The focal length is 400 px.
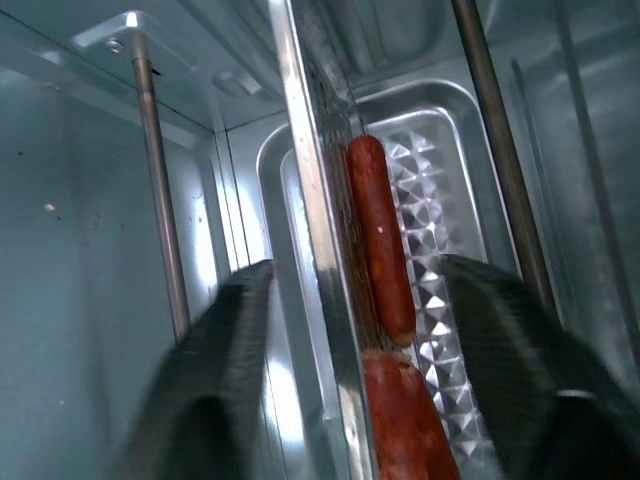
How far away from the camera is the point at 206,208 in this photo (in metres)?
0.260

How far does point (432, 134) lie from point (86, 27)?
0.596 feet

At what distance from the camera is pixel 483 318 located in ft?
0.252

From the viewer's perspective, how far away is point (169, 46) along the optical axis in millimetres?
163

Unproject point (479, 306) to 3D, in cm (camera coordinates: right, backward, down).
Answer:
(3.3, -7.9, 1.3)

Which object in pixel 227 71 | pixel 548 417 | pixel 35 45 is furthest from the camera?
pixel 227 71

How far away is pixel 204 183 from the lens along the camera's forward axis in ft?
0.852

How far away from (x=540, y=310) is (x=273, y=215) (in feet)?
0.660

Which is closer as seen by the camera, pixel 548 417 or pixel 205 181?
pixel 548 417

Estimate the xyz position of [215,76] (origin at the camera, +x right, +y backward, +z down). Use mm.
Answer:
(-50, -198, -82)

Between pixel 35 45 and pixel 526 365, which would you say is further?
pixel 35 45

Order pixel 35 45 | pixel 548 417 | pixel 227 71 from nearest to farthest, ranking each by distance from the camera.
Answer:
pixel 548 417 → pixel 35 45 → pixel 227 71

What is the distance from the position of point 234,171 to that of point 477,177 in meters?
0.152

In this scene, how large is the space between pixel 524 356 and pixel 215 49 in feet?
0.562

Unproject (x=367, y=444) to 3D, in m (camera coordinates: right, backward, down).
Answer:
(0.010, -0.076, 0.040)

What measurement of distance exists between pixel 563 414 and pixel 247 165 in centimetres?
23.2

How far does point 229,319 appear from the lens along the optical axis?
0.243 feet

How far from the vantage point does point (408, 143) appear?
0.239 meters

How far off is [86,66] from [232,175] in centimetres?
11.3

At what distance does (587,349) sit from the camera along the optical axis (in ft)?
0.206

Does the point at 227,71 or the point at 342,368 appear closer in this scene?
the point at 342,368

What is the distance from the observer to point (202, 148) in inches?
10.20

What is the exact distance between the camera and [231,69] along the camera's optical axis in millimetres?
196
